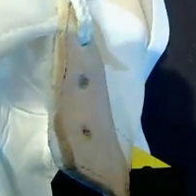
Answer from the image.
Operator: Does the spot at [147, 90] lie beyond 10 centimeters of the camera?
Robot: yes
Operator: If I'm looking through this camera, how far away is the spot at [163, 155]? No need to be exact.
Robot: Looks like 20 centimeters.
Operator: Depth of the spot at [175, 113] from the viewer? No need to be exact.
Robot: Approximately 19 centimeters.
